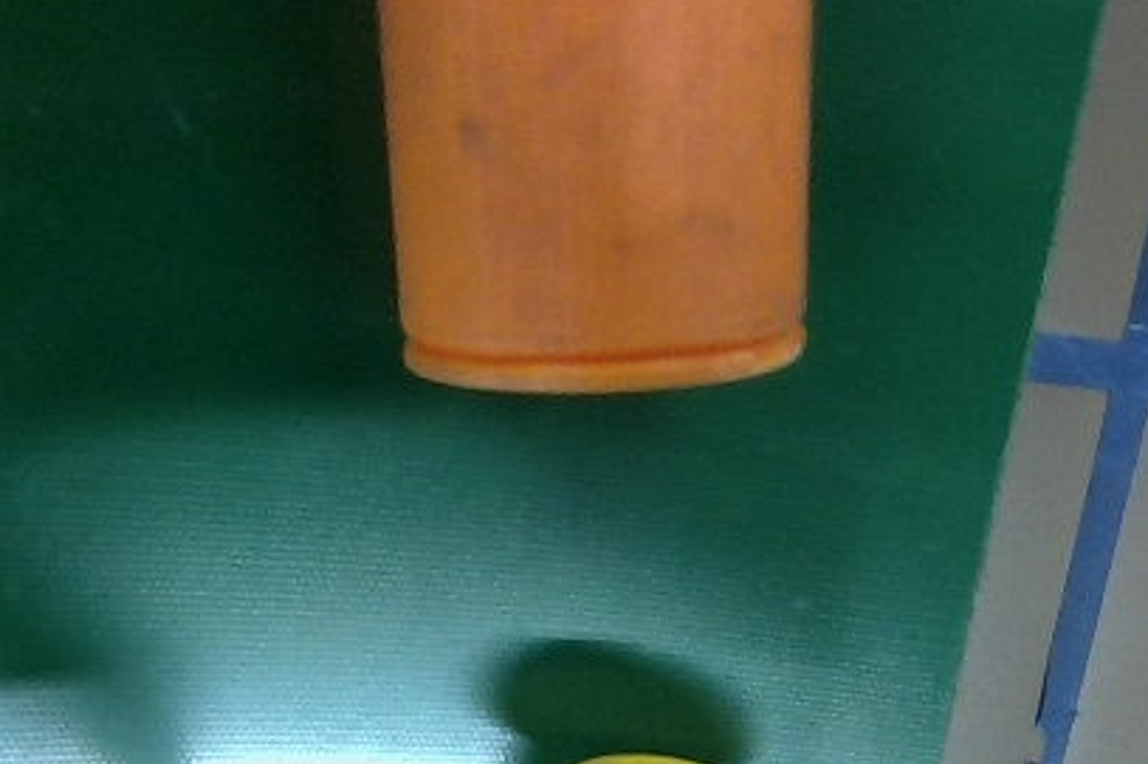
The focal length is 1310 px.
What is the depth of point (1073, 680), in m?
0.290
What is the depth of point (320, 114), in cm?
15.5
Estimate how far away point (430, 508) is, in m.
0.171
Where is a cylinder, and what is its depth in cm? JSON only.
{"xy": [590, 49], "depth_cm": 12.5}
